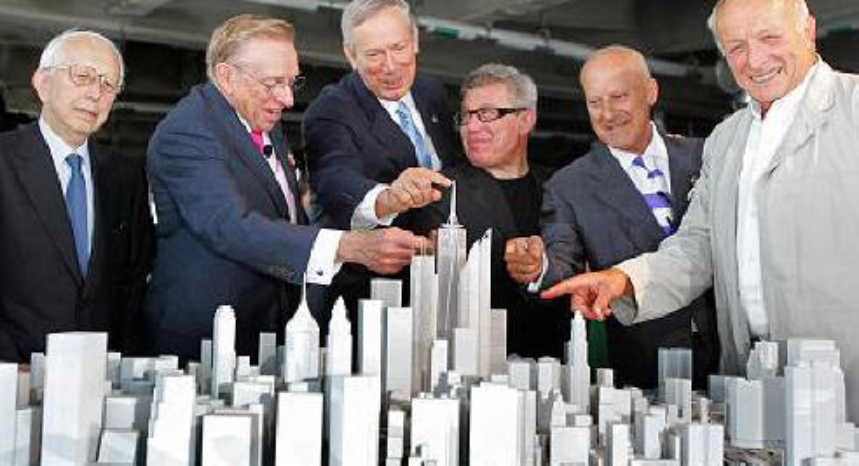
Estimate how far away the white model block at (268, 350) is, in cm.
162.8
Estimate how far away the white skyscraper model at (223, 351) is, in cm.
148.6
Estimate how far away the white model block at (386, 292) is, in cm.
157.6
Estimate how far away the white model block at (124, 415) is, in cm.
131.9
